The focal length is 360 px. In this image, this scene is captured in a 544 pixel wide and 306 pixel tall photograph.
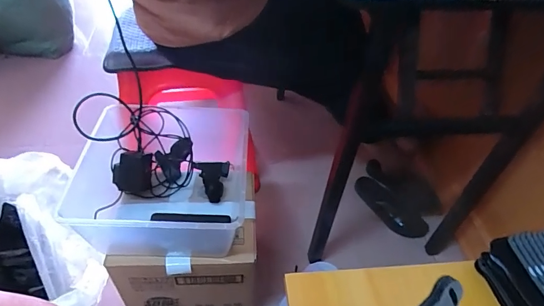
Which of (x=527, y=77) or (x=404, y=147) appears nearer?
(x=527, y=77)

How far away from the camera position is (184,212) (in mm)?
735

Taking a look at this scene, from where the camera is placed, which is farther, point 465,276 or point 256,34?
point 256,34

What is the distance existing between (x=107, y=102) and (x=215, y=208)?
1.026 feet

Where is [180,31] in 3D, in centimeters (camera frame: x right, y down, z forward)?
(-18.4, -24.4, 72.5)

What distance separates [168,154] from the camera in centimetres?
81.6

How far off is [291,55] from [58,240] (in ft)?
2.324

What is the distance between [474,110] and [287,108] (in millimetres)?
961

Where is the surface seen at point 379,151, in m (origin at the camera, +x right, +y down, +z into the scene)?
(0.402, -0.005, 1.358)

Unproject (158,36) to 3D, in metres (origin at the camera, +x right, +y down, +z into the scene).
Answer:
(-0.243, -0.247, 0.772)

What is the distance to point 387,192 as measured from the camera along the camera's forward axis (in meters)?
1.208

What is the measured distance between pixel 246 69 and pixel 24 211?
609 mm

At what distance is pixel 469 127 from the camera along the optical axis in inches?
27.82

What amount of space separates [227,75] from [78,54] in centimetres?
137.4

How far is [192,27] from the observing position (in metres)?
0.715

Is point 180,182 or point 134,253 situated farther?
point 180,182

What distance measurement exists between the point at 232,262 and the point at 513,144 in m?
0.636

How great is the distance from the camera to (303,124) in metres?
1.674

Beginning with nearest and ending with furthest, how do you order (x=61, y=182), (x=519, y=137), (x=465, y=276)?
(x=465, y=276) < (x=519, y=137) < (x=61, y=182)

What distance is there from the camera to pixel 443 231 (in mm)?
959

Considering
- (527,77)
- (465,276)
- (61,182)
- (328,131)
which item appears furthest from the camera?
(328,131)

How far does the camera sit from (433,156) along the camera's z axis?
134.3 centimetres

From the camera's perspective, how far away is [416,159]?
1357 millimetres
